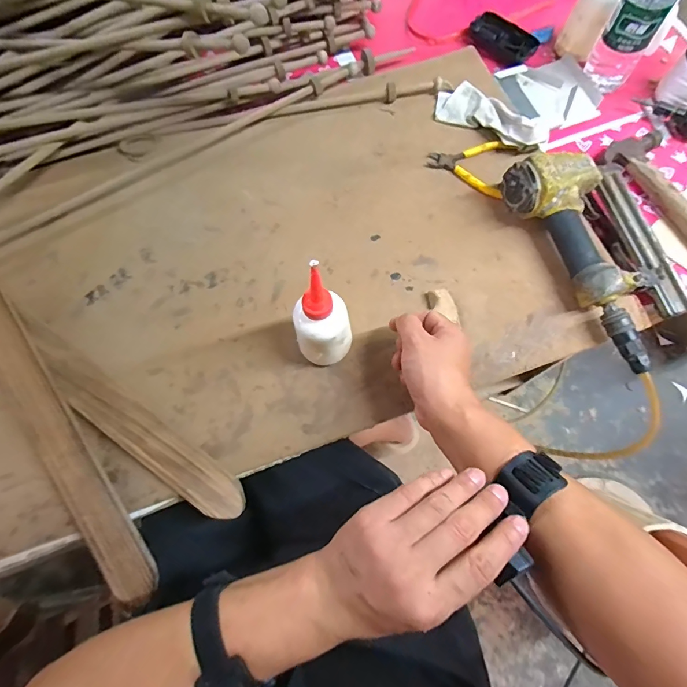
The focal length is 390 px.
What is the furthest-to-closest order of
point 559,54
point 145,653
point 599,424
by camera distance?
1. point 599,424
2. point 559,54
3. point 145,653

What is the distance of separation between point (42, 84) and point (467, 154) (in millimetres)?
609

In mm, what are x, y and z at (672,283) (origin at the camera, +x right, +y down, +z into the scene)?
(387, -71, 457)

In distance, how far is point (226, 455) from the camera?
43.8 cm

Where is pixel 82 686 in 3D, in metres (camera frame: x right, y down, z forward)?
(-0.178, 0.235, 0.266)

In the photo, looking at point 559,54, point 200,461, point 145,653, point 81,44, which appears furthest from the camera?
point 559,54

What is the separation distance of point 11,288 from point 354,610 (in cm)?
56.1

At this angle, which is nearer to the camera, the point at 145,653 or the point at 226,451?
the point at 145,653

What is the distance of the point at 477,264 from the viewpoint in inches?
19.66

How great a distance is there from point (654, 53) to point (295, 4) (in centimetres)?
54.7

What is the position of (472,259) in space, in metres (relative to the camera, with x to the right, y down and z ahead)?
(0.166, -0.108, 0.502)

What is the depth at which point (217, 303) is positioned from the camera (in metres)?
0.494

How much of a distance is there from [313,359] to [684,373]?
1.134m

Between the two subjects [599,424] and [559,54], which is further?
[599,424]

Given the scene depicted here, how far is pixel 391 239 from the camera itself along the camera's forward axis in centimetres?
51.7

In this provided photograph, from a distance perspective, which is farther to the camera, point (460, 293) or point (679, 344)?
point (679, 344)

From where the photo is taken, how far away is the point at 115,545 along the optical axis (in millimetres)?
403

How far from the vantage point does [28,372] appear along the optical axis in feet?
1.409

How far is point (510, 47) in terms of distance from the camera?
59.9 centimetres

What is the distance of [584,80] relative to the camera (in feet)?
1.898

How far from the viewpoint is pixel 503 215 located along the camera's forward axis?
51.5 cm

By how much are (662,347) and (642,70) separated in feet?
2.602

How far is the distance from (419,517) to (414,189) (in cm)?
43.0
